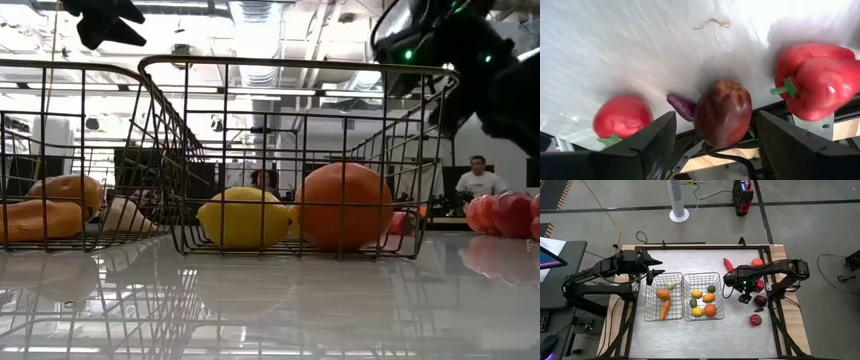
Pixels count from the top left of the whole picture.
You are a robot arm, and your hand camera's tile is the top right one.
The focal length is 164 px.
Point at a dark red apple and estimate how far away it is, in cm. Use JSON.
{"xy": [722, 112], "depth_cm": 16.2}
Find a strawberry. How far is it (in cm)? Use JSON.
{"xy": [621, 117], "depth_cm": 18.1}
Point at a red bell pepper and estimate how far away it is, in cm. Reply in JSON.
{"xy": [812, 80], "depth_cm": 13.6}
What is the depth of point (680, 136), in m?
0.292
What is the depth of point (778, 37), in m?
0.165
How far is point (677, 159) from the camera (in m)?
0.258
